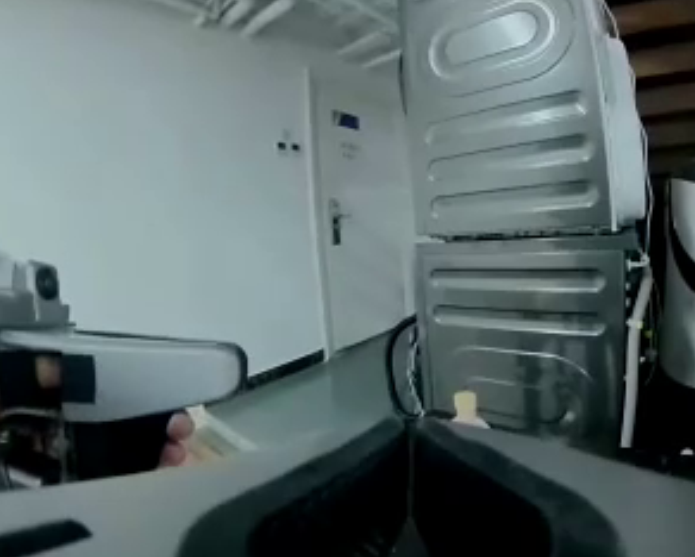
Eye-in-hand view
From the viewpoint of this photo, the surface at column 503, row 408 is 0.80 metres away.
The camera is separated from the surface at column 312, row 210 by 2.47 metres.
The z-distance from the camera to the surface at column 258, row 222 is 2.21 metres.
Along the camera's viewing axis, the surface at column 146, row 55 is 1.65 metres out.
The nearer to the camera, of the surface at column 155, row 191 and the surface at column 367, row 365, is the surface at column 155, row 191.
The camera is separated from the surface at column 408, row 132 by 0.85 metres.
